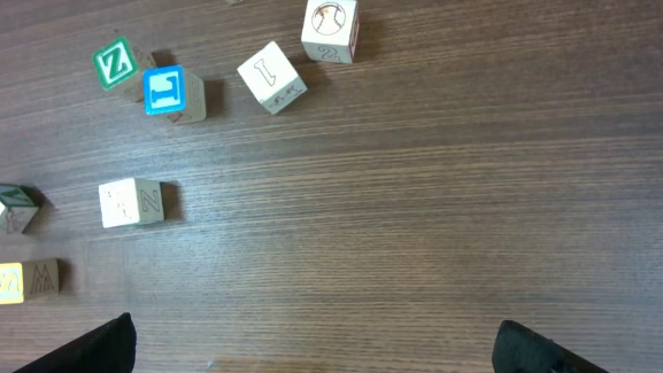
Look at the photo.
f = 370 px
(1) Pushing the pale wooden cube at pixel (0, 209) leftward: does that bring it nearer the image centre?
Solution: No.
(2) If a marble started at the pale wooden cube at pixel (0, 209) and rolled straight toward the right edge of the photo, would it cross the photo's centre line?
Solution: Yes.
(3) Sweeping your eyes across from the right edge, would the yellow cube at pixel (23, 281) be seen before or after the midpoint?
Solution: After.
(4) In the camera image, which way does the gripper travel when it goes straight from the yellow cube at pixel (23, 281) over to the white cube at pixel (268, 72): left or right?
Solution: Right.
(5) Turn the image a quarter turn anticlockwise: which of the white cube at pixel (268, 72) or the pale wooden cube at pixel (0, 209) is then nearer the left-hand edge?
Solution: The white cube.
